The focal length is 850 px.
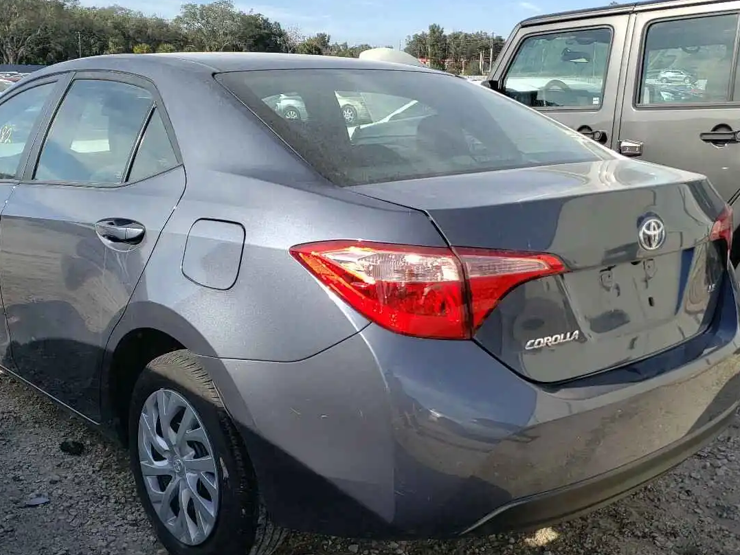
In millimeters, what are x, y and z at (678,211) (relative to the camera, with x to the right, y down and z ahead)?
(929, -196, 2608)

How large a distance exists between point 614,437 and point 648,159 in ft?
10.5

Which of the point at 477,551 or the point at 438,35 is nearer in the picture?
the point at 477,551

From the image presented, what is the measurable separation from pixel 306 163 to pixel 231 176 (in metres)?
0.24

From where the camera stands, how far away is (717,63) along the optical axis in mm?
4894

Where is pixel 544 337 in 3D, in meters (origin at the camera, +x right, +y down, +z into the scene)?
(0.45, 0.16, 2.20)

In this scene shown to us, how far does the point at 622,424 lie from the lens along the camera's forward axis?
2299 mm

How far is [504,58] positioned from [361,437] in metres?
4.58

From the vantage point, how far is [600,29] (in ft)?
18.0

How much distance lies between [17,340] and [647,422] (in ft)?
8.31

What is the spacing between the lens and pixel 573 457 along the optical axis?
2.21 meters

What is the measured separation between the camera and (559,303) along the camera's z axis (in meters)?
2.24

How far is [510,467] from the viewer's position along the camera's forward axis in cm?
212

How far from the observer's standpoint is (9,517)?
3.11 metres

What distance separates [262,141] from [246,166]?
96 millimetres

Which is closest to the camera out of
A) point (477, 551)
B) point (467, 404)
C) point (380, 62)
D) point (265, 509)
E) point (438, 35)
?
point (467, 404)

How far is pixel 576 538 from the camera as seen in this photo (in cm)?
302

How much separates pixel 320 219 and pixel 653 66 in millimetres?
3661

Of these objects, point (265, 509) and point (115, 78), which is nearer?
point (265, 509)

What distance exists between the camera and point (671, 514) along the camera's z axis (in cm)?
321

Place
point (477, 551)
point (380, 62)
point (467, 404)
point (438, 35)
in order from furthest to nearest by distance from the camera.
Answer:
point (438, 35)
point (380, 62)
point (477, 551)
point (467, 404)

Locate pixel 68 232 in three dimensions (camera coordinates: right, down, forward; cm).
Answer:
(-109, -16, 303)
